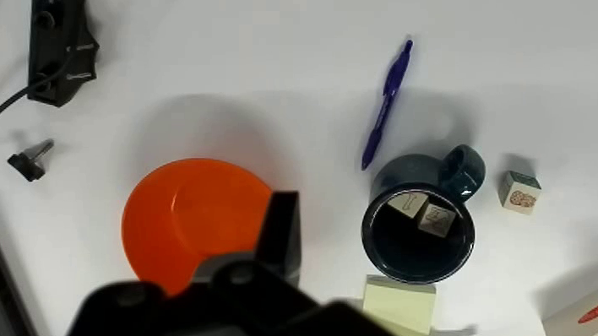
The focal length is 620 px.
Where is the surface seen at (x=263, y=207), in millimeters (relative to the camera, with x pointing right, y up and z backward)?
(-36, -42, -675)

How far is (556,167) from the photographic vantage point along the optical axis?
24.03 inches

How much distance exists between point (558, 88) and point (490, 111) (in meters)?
0.069

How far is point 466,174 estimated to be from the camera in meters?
0.558

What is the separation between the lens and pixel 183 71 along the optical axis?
0.639 m

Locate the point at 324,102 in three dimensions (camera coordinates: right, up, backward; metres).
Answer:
(0.027, 0.067, -0.626)

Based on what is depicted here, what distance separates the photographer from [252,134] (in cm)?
65.3

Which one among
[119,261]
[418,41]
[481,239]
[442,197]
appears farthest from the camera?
[119,261]

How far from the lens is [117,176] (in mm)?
698

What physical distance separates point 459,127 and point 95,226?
0.421 m

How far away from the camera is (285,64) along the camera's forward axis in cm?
61.7

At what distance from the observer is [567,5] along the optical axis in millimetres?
549

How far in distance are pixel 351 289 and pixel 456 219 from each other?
0.163 meters

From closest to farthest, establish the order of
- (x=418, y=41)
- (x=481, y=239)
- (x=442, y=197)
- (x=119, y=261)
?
(x=442, y=197) → (x=418, y=41) → (x=481, y=239) → (x=119, y=261)

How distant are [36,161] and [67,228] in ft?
0.277

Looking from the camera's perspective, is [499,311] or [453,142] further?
[499,311]

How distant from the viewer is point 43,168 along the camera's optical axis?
0.710 m

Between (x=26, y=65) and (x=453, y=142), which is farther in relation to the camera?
(x=26, y=65)

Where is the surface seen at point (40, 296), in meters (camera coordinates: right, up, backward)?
(-0.306, -0.152, -0.779)

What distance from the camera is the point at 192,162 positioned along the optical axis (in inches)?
24.39

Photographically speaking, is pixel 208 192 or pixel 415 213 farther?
pixel 208 192

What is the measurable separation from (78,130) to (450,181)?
0.398 m

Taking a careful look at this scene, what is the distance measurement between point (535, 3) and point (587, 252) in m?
0.272
